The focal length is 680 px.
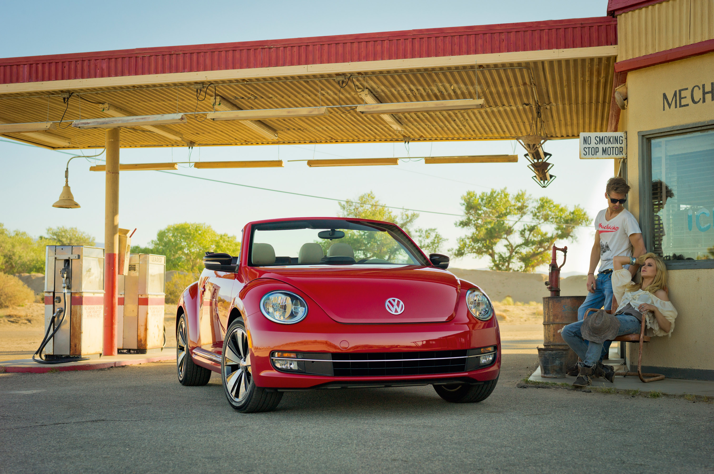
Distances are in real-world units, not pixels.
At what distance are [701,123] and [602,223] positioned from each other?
1478mm

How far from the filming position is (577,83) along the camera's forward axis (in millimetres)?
10312

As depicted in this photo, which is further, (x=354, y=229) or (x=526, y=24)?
(x=526, y=24)

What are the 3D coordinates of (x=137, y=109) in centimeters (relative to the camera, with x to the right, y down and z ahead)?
(-399, -232, 1241)

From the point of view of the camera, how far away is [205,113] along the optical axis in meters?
11.5

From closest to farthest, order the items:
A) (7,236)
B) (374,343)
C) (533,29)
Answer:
(374,343), (533,29), (7,236)

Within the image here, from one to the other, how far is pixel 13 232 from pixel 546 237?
187 feet

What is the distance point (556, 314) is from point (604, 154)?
7.08ft

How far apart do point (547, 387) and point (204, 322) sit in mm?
3429

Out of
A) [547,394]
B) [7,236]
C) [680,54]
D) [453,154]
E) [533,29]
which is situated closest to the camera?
[547,394]

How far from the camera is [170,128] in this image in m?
13.8

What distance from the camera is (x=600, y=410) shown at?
5.28 meters

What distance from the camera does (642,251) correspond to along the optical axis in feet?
24.0

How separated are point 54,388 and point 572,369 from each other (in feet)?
18.4

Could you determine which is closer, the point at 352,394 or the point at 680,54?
the point at 352,394

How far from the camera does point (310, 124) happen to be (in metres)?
13.5

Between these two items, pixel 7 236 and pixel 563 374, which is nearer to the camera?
pixel 563 374

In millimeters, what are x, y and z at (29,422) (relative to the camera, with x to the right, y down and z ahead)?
(-2444, 1383, 5086)

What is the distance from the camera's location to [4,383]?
8016 millimetres

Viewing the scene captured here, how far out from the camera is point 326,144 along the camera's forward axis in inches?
594

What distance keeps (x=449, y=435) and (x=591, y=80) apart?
7431mm

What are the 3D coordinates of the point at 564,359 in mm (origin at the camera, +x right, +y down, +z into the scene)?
(2222, 1312, 7293)

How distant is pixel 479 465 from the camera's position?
3562mm
